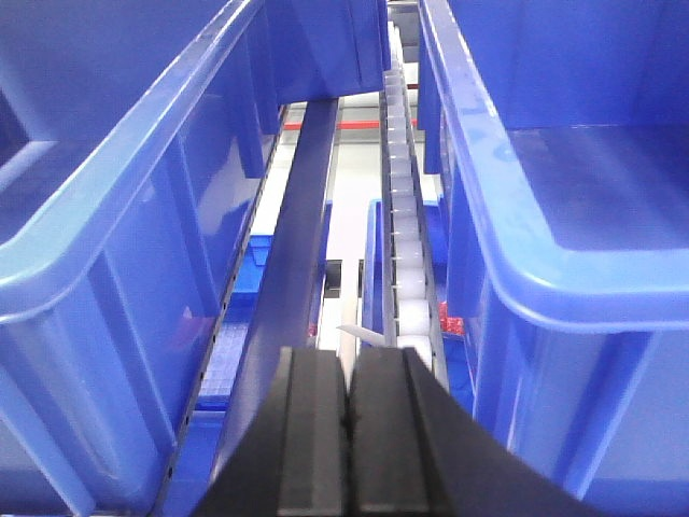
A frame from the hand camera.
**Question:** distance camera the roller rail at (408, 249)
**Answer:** 451 mm

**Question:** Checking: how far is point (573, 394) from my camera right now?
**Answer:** 188 mm

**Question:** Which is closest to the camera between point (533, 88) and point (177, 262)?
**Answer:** point (177, 262)

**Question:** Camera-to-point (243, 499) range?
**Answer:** 69 mm

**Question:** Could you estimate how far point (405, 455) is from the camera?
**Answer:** 80 mm

